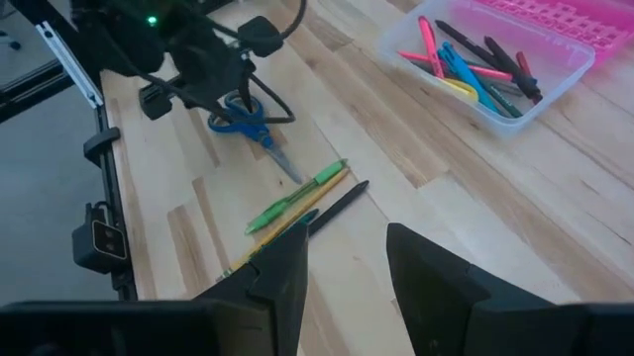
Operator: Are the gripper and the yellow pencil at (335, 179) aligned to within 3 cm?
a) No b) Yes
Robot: a)
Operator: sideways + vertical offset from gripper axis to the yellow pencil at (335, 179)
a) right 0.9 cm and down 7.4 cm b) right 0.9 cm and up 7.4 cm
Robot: a)
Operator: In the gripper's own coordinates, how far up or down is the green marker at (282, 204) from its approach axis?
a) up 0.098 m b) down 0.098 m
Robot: b)
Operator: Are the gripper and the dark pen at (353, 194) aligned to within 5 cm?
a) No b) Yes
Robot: a)
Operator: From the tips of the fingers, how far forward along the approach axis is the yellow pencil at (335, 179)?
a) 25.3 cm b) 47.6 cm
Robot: a)
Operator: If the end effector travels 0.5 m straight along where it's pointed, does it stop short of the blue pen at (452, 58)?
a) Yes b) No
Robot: b)
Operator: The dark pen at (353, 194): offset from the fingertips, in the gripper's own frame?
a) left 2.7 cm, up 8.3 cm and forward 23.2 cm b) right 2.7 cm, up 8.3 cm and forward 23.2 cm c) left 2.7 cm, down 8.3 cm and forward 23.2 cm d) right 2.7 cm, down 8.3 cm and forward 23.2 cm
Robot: d)
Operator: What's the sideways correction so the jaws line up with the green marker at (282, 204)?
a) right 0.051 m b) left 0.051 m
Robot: b)
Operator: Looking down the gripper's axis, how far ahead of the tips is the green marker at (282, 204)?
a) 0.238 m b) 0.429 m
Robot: a)
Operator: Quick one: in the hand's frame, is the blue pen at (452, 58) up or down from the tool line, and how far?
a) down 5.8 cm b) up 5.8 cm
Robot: b)
